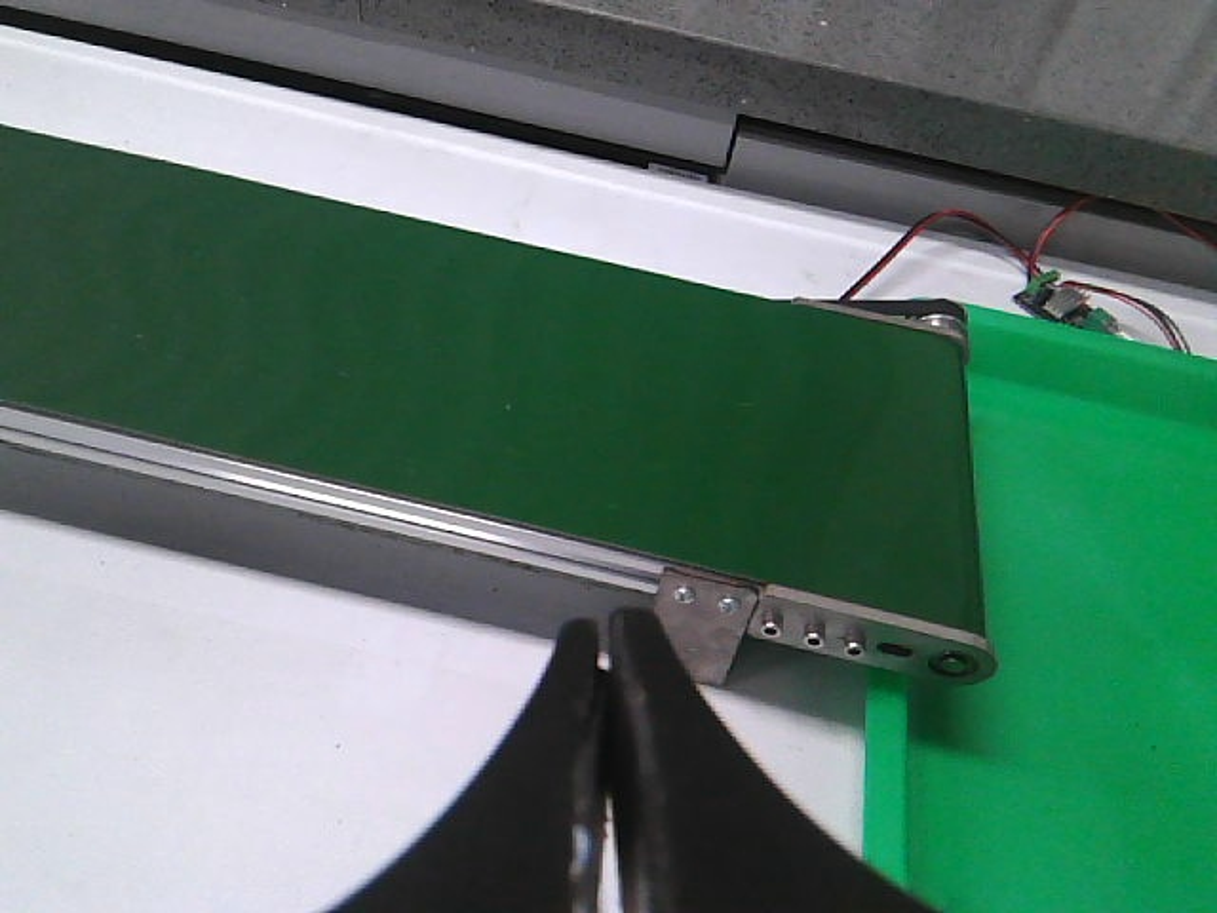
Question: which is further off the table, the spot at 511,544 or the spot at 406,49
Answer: the spot at 511,544

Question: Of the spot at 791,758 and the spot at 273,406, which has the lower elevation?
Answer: the spot at 791,758

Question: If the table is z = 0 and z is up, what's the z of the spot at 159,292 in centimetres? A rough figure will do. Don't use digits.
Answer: seven centimetres

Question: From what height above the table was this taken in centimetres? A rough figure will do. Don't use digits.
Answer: thirty-three centimetres

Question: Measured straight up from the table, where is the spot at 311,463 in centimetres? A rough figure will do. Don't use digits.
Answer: seven centimetres

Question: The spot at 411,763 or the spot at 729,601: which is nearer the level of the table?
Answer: the spot at 411,763

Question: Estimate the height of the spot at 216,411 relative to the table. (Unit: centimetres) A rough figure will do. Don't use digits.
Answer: seven centimetres

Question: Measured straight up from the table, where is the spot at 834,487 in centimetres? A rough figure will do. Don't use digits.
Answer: seven centimetres

